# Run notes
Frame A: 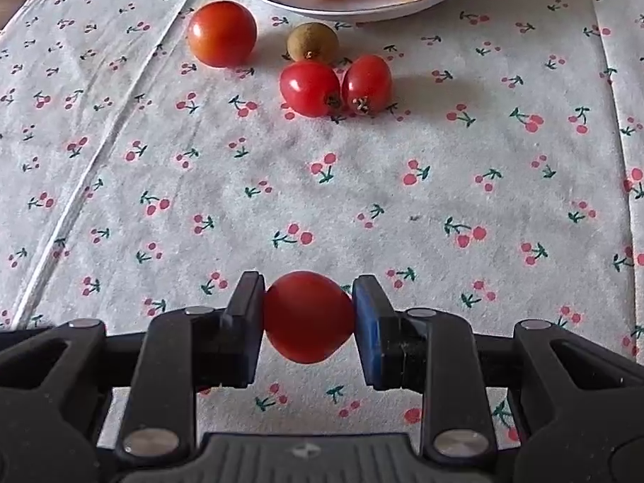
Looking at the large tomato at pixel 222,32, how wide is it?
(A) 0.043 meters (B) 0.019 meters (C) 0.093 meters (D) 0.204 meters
(A)

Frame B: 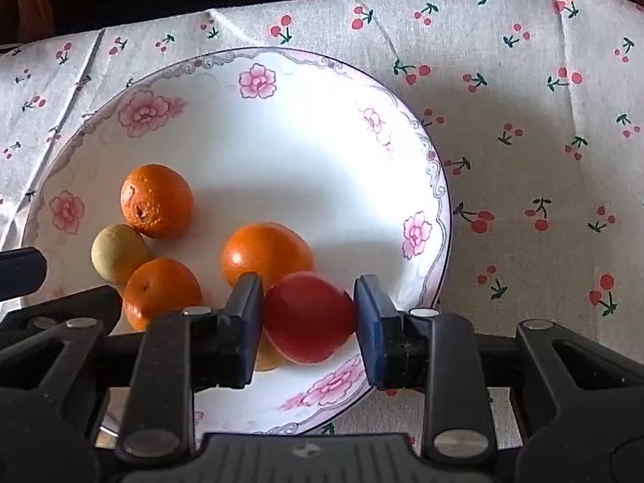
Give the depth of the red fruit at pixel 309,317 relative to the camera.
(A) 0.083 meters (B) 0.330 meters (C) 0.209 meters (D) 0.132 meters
(D)

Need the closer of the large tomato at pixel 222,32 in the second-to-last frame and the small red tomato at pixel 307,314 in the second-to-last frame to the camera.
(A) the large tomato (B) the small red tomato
(B)

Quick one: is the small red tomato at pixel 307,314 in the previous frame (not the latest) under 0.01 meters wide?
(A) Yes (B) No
(B)

